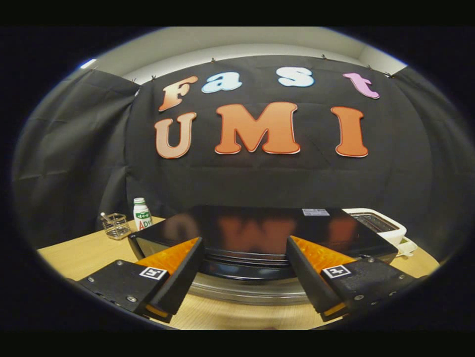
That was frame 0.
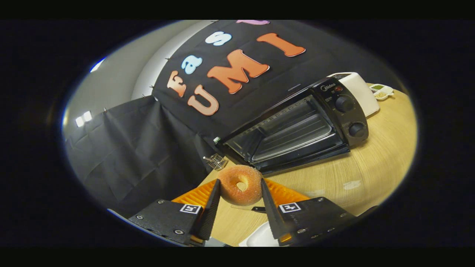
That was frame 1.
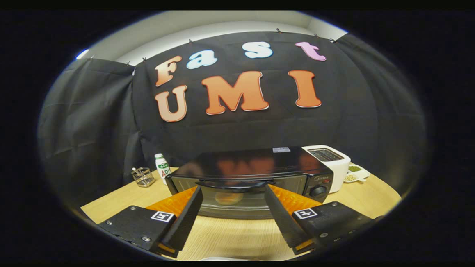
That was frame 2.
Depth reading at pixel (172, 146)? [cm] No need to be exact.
102 cm.

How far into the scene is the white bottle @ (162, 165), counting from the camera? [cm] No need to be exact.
It's roughly 62 cm from the lens.

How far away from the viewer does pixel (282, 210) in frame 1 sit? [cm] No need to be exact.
That's 6 cm.

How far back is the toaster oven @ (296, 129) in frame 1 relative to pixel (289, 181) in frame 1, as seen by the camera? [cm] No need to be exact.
5 cm, approximately.

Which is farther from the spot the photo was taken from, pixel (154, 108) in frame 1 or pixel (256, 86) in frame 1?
My answer is pixel (154, 108) in frame 1.

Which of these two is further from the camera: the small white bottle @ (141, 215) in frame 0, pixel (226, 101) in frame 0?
Pixel (226, 101) in frame 0, I'd say.

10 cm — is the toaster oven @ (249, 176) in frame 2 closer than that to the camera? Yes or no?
no

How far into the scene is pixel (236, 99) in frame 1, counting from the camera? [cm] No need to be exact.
Close to 92 cm.

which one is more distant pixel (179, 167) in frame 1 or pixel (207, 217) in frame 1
Farther: pixel (179, 167) in frame 1

